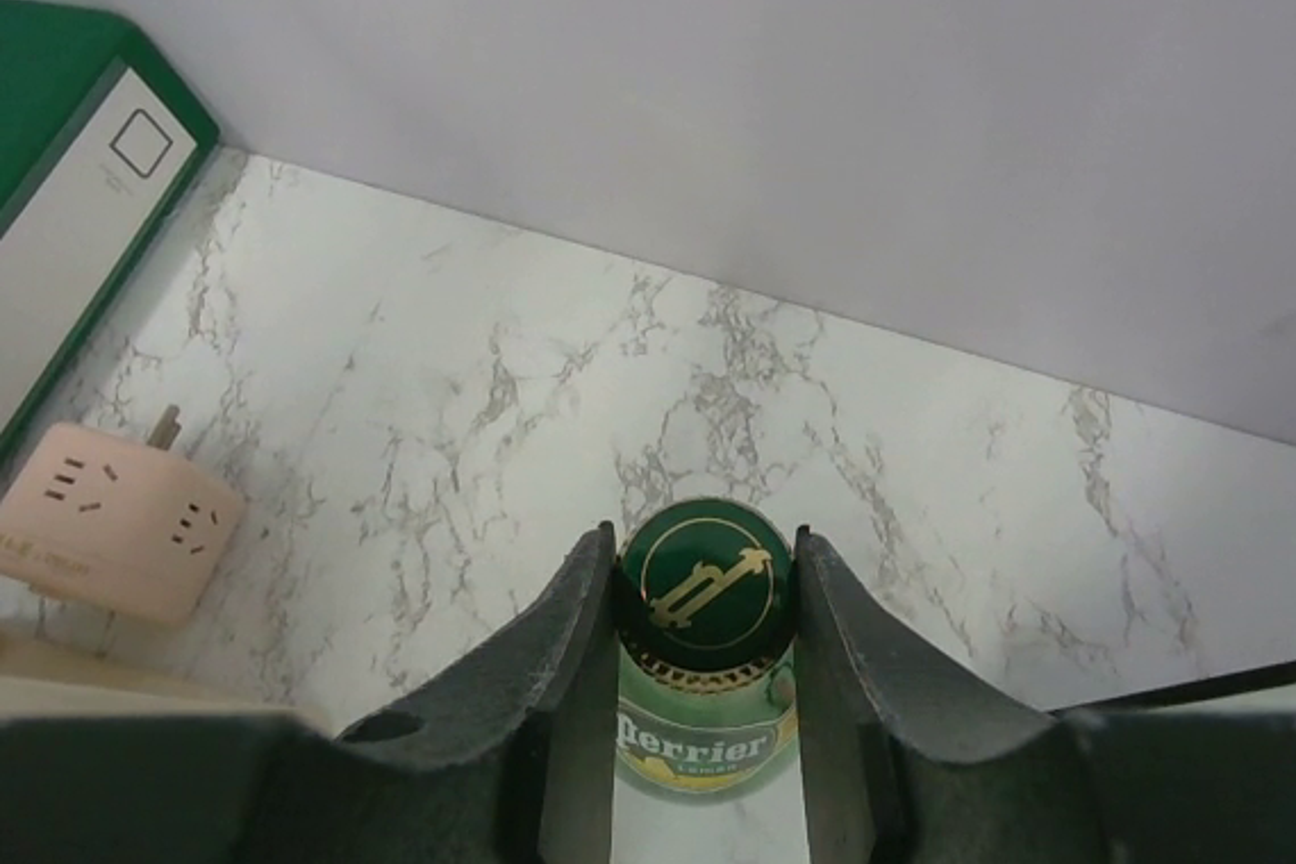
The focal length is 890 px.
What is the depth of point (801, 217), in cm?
35.4
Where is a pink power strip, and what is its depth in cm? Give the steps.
Position in the image: (103, 517)
Edges: (75, 601), (172, 408)
Size in pixels = √((172 - 75)² + (601 - 408)²) = 216 px
Real size ≈ 8.1 cm
Depth = focal length × real size / size in pixels = 890 × 8.1 / 216 = 33.4 cm
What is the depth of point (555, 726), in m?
0.075
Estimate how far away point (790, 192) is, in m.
0.342
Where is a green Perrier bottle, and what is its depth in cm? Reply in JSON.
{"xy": [701, 744], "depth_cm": 13.4}
